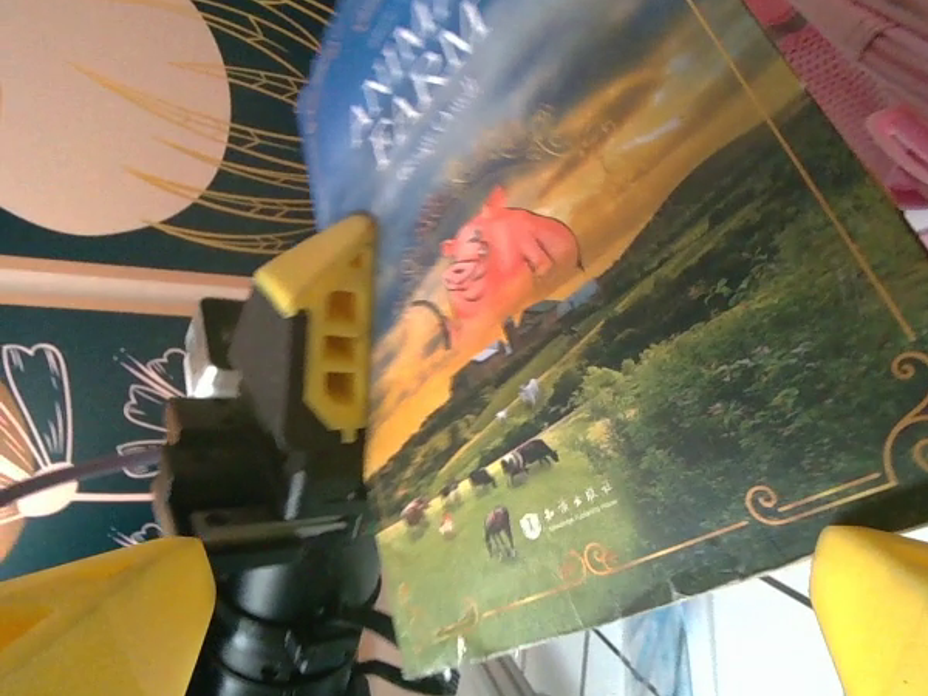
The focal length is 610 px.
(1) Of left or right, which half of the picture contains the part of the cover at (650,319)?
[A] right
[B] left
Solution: [A] right
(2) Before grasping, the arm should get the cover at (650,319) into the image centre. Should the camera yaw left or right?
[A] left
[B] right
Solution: [B] right
